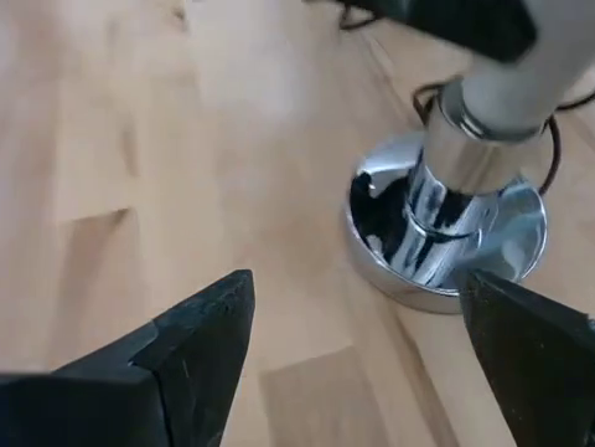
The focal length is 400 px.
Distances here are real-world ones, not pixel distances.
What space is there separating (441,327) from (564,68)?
0.114 m

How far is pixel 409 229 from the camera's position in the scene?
7.39 inches

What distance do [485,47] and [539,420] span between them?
0.095 m

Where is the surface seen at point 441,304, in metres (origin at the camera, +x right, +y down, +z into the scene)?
(0.065, 0.037, 0.179)

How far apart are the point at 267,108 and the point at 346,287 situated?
0.434 ft

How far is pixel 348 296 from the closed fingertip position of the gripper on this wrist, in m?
0.083

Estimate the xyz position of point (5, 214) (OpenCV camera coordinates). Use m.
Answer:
(-0.156, -0.005, 0.226)

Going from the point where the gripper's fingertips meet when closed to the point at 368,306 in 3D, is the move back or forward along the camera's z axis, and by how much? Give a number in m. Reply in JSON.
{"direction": "forward", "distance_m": 0.078}

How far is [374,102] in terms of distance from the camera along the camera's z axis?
0.856 ft

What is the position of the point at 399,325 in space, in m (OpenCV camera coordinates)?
(0.046, 0.046, 0.180)

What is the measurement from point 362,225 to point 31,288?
16.1 cm

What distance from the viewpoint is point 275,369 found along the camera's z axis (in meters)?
0.173

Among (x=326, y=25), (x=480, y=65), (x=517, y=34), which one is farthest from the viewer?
(x=326, y=25)

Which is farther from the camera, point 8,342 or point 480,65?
point 8,342

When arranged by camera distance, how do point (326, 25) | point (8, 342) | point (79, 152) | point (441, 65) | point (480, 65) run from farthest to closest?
point (326, 25) → point (441, 65) → point (79, 152) → point (8, 342) → point (480, 65)

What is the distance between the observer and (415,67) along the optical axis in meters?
0.278

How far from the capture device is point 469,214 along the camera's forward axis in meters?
0.177

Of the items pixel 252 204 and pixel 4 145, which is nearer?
pixel 252 204

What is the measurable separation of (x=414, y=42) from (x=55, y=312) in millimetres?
283

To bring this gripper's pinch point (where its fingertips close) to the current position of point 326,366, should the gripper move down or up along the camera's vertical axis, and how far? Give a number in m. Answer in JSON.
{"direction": "down", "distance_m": 0.042}

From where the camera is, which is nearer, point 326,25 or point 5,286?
point 5,286

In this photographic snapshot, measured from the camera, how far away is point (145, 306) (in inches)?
7.57

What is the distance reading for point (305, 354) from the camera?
0.577 ft

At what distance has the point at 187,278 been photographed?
0.199 meters

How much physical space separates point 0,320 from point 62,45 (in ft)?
0.708

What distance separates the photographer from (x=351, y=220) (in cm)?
19.5

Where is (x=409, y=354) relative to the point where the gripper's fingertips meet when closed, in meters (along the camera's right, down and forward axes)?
(0.031, 0.038, 0.065)
